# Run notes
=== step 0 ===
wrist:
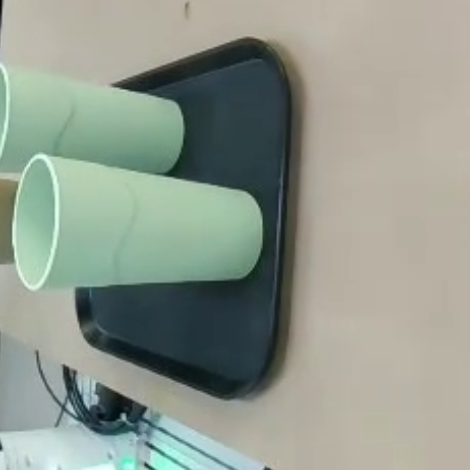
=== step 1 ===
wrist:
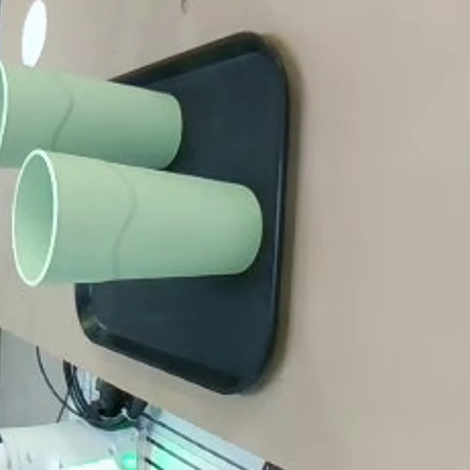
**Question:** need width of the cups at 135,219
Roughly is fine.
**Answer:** 7 cm

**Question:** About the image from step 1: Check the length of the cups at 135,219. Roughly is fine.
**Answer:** 17 cm

